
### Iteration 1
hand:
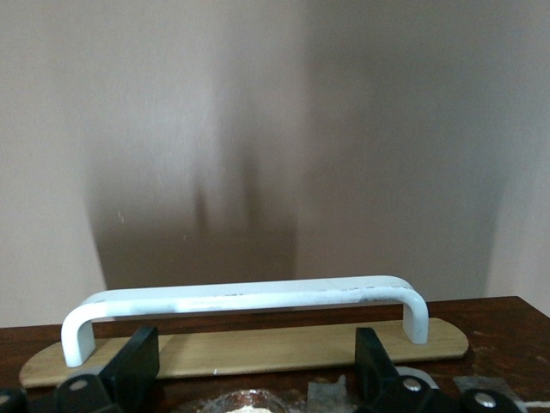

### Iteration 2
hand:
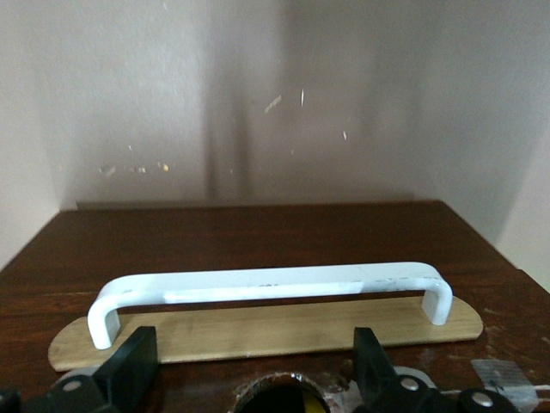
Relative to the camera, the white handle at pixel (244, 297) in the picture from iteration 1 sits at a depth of 14.9cm.
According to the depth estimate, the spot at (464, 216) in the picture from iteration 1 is 29.5cm from the camera.
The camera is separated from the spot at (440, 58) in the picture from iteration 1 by 25.3cm.
